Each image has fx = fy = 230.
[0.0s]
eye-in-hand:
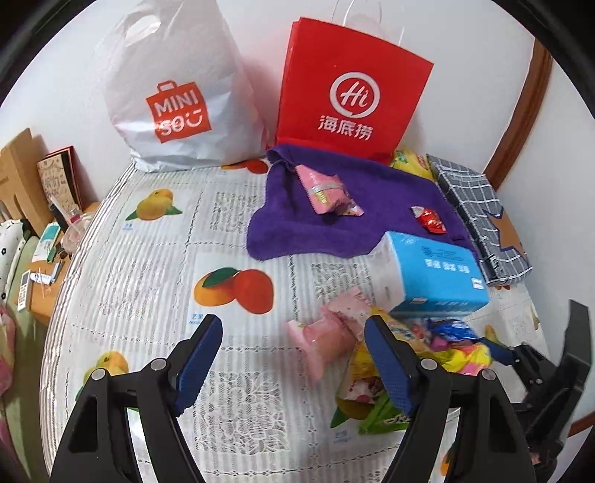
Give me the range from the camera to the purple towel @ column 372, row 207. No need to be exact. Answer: Estimated at 14 inches.
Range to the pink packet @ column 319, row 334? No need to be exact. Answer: 7 inches from the camera.
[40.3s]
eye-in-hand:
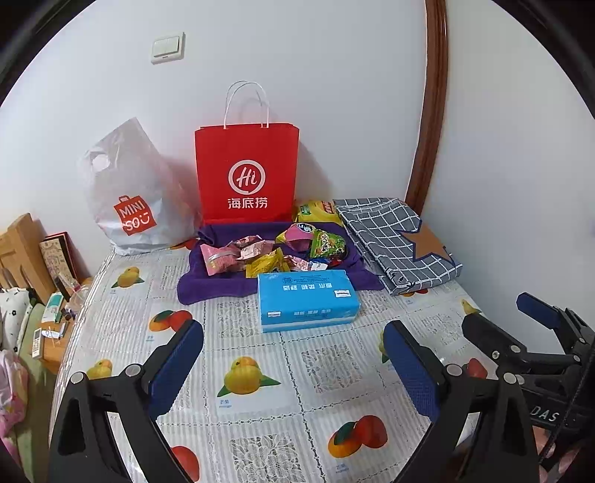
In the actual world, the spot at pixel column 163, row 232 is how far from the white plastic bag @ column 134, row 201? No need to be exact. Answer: I'd say 4 inches.
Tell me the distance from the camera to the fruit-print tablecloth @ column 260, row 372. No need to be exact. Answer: I'd estimate 12 inches.
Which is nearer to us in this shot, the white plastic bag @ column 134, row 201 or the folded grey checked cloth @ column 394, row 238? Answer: The white plastic bag is nearer the lens.
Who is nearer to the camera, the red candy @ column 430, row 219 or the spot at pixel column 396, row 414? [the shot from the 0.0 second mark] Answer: The spot at pixel column 396, row 414.
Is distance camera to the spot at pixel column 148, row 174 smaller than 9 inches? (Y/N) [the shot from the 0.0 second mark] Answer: N
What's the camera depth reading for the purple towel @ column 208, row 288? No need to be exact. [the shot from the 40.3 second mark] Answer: Approximately 15 inches.
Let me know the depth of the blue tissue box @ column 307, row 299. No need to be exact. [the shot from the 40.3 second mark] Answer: Its depth is about 13 inches.
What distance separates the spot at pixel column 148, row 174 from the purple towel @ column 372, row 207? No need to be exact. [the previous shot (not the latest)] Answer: Straight line: 15 inches.
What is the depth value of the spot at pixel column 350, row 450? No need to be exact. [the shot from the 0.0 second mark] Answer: Maybe 6 inches.
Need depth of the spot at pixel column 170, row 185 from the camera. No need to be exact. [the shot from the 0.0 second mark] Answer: 12 inches.
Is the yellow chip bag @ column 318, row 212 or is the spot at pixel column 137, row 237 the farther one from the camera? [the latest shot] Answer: The yellow chip bag @ column 318, row 212 is the farther one.
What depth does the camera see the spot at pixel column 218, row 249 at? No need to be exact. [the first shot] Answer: Around 10 inches.
